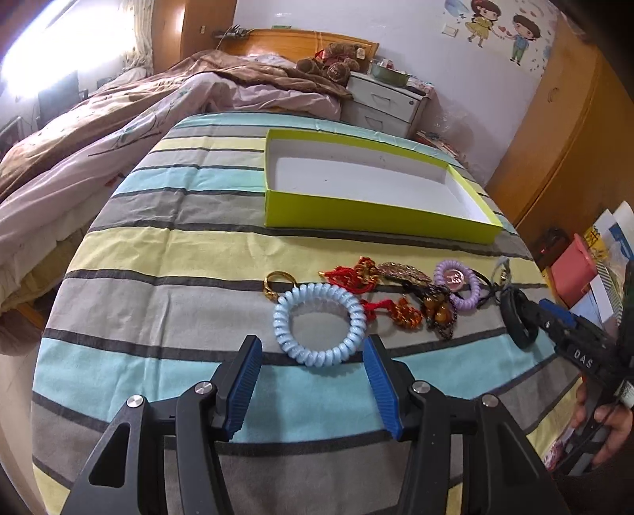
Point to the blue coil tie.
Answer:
(319, 322)

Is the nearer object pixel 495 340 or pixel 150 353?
pixel 150 353

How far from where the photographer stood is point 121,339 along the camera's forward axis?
11.1 centimetres

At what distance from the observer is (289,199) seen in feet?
0.563

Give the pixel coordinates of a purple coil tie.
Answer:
[456,288]

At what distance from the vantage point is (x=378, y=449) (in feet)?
0.352

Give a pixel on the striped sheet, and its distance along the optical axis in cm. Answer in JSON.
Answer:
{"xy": [159, 245], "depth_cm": 15.7}

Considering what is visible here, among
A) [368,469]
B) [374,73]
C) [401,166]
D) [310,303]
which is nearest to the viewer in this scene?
[368,469]

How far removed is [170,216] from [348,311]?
16.3 centimetres

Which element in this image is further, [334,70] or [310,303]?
[334,70]

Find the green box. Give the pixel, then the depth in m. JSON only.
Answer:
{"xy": [372, 215], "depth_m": 0.194}

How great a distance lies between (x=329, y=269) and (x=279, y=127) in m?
0.292

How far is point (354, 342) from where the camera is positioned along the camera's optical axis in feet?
0.440

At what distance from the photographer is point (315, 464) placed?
0.324 feet

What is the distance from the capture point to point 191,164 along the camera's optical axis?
0.758 ft

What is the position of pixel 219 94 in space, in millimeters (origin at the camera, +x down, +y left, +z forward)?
(-564, 294, 551)

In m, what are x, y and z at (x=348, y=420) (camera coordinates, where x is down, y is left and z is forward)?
(0.079, -0.019, 0.117)

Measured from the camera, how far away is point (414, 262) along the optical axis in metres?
0.205

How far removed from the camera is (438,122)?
1180 mm

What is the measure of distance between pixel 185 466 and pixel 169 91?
1.070 m

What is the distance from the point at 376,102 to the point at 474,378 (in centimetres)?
130.2

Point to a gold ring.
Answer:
(278, 283)
